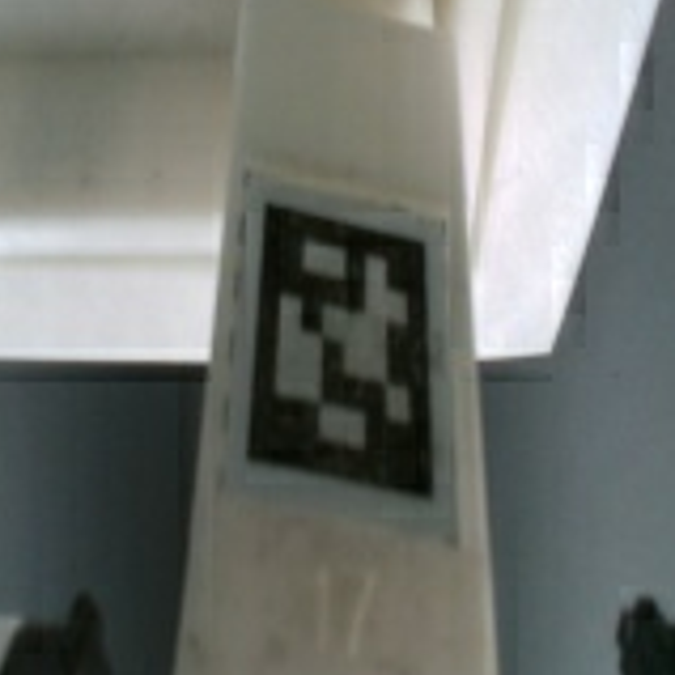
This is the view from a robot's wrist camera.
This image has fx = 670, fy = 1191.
Checking pixel (405, 354) against pixel (99, 379), the farther from the camera turns out to be pixel (99, 379).
The vector from pixel (99, 379) to pixel (6, 545) has a length of 0.094m.
Between pixel (405, 354) and pixel (146, 579), the distance is 0.232m.
